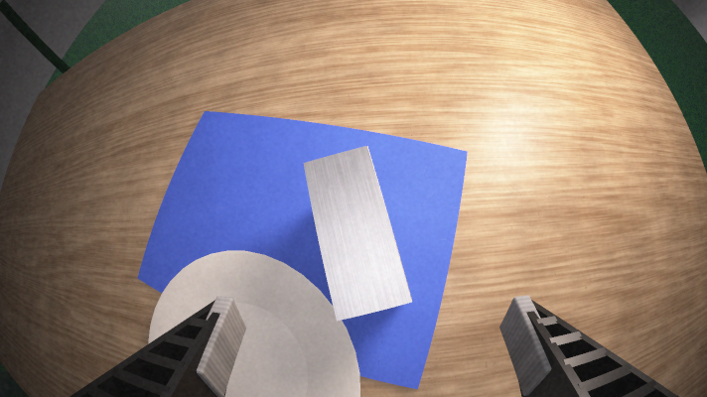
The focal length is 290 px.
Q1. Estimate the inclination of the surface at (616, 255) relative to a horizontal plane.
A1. ~0°

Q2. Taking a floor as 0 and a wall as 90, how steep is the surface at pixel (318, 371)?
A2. ~18°

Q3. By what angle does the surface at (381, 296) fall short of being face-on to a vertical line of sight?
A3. ~0°

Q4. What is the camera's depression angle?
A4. ~69°

